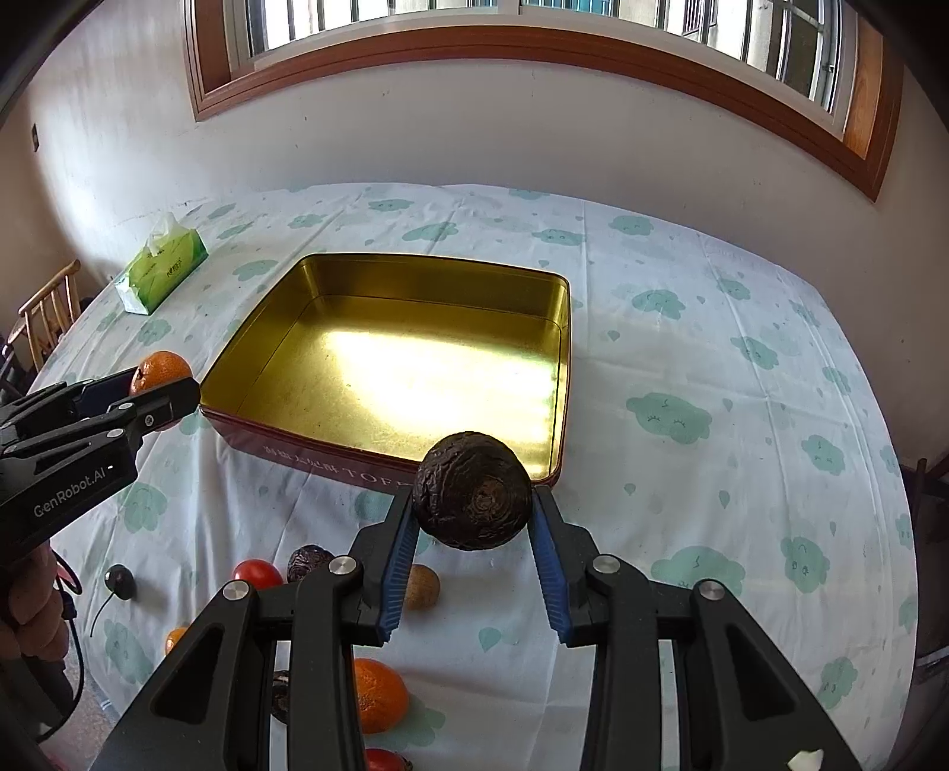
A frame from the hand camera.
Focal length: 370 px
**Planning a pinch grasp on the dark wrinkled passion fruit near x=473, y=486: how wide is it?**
1.4 inches

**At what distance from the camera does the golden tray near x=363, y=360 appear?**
11.0 inches

